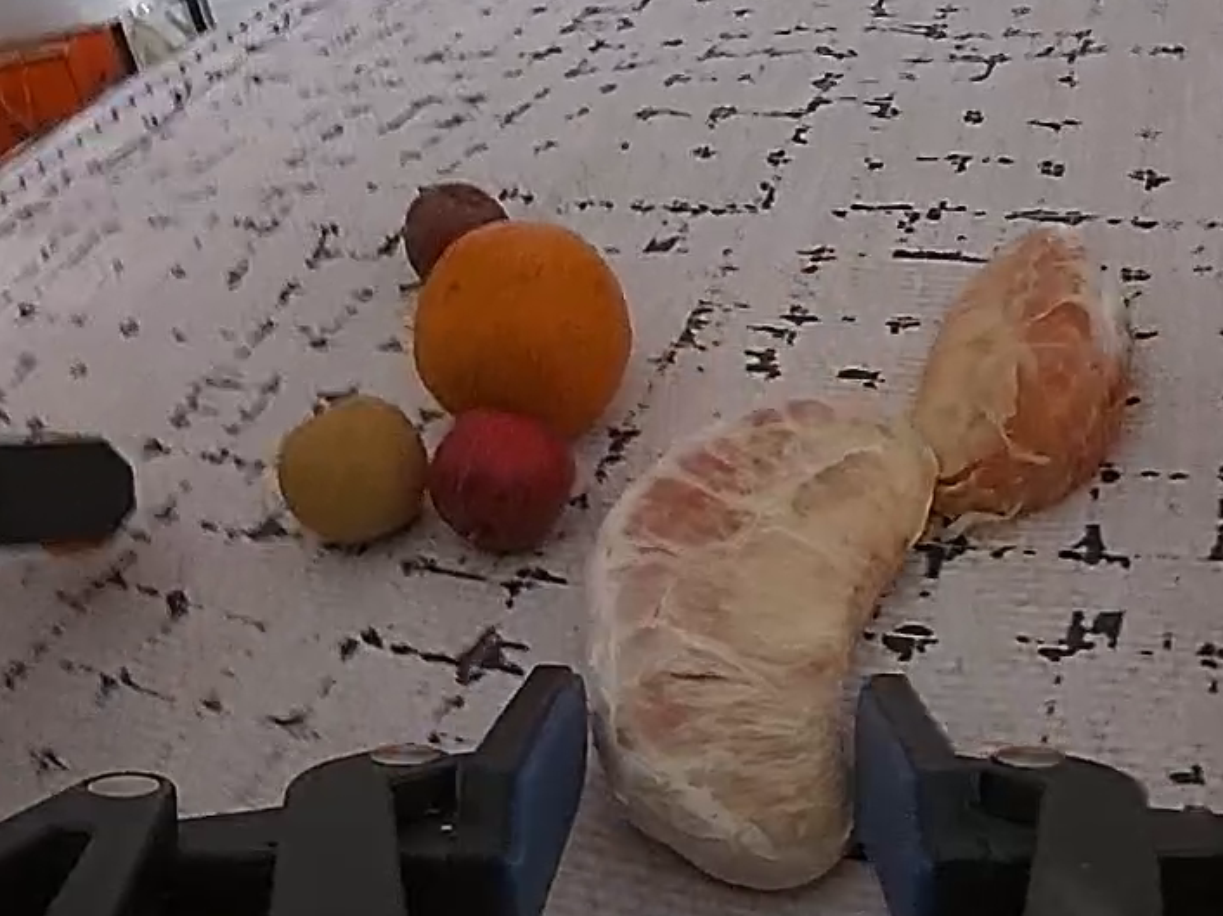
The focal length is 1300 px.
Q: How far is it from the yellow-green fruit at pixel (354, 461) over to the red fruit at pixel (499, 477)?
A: approx. 2.7 cm
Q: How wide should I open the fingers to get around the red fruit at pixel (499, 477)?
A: approx. 2.3 cm
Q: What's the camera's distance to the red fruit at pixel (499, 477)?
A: approx. 20.9 cm
